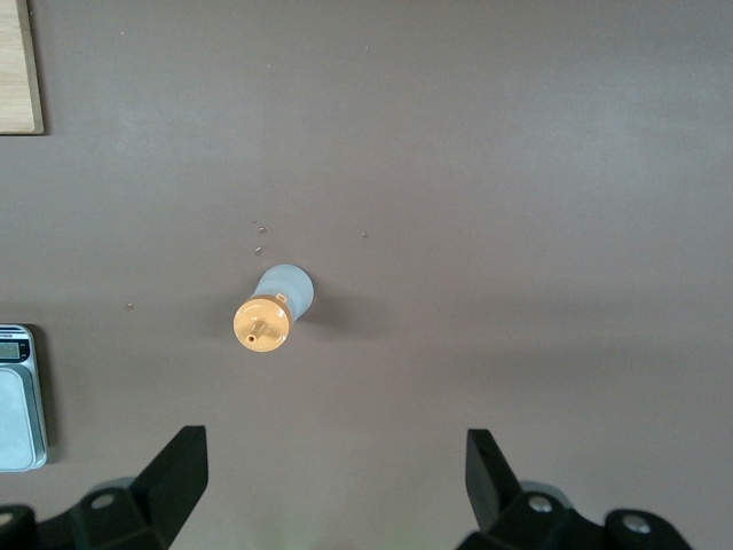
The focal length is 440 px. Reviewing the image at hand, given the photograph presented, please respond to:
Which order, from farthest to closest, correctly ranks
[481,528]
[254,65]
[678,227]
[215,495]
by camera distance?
1. [215,495]
2. [678,227]
3. [254,65]
4. [481,528]

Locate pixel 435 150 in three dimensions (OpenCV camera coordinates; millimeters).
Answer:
(82, -155, 545)

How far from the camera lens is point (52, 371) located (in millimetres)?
600

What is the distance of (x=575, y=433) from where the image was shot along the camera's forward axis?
615mm

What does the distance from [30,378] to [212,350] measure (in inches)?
9.34

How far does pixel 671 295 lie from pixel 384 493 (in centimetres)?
47.7

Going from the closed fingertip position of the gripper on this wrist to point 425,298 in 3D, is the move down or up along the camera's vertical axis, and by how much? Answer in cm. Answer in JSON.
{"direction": "up", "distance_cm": 3.1}

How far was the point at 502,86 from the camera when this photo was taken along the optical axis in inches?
20.90

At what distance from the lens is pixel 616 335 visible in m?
0.589

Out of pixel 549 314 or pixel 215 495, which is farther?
pixel 215 495

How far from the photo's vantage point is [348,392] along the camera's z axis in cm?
60.4

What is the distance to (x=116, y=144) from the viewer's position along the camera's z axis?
0.545 m

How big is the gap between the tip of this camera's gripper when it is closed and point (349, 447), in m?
0.491

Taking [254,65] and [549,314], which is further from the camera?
[549,314]

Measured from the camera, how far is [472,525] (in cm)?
64.3

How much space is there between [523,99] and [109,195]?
52.8 cm

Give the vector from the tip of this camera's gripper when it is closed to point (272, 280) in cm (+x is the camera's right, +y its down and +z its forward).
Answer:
(-9.8, -5.6, 33.3)

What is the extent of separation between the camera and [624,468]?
625 millimetres

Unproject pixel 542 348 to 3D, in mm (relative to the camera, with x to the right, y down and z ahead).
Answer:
(232, 97, 592)

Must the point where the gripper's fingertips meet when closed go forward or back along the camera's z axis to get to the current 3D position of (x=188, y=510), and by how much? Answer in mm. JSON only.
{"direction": "back", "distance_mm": 31}

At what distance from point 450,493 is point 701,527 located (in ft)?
1.220

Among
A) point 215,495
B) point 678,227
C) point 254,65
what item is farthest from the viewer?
point 215,495

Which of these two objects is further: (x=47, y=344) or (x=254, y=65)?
(x=47, y=344)

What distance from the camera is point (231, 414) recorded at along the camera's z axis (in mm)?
611

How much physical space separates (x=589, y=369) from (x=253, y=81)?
0.571 meters

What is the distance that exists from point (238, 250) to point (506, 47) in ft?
1.347

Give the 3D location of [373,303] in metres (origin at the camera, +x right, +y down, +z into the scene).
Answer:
(0.006, 0.034, 0.581)
